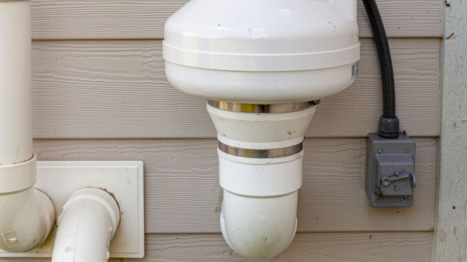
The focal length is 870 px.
Q: What does the gray electrical box at (390, 171) measure across (metres)? Digits only.
A: 0.08
Q: From the image, estimate how long the gray electrical box at (390, 171) really is. (in metres) Digits only.
A: 0.11
Q: i need the depth for the vertical pvc pipe at (2, 82)
(in metres) Digits only.
A: 1.29
